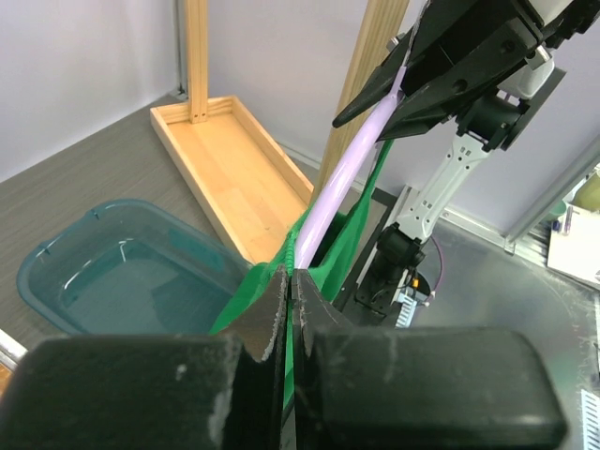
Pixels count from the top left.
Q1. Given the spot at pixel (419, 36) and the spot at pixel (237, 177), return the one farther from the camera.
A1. the spot at pixel (237, 177)

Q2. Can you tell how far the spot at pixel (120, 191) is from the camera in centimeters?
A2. 78.6 cm

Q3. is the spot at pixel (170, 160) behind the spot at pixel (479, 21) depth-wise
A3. yes

